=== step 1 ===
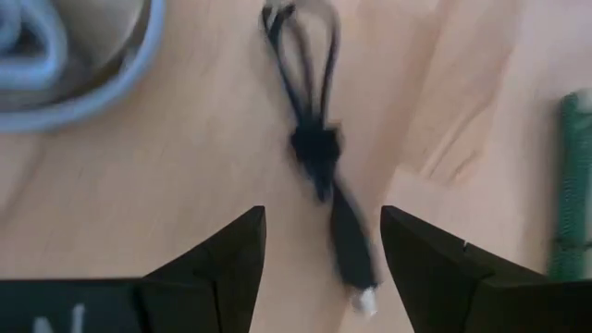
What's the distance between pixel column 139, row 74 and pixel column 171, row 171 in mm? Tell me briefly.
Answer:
About 38 mm apart.
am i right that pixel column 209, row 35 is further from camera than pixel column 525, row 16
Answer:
No
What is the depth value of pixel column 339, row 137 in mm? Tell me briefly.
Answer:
That's 140 mm.
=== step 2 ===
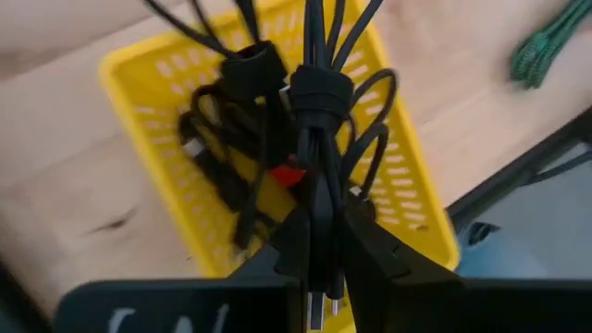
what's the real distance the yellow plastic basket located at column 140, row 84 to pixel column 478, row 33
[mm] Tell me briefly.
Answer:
Straight line: 229 mm.
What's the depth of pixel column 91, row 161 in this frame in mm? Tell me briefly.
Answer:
Approximately 166 mm.
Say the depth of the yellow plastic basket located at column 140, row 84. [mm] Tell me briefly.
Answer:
About 130 mm from the camera.
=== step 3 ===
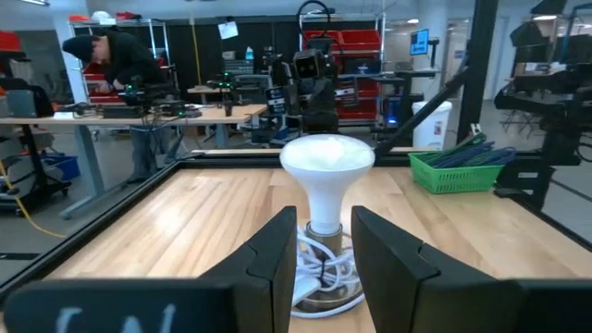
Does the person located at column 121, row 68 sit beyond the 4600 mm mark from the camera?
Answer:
No
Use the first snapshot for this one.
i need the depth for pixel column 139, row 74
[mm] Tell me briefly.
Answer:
The depth is 104 mm.
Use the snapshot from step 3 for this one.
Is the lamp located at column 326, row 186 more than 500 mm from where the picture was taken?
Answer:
No
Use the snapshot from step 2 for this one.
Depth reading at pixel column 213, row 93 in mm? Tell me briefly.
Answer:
Looks like 159 mm.
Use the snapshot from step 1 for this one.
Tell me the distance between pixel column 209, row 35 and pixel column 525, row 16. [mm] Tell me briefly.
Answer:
Looks like 187 mm.
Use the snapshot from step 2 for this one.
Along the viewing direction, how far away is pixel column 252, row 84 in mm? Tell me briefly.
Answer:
It's 123 mm away.
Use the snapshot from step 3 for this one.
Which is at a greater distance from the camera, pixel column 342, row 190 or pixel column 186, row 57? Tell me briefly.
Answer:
Pixel column 186, row 57 lies farther out.
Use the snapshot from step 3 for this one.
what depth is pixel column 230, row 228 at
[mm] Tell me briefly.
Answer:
495 mm from the camera.
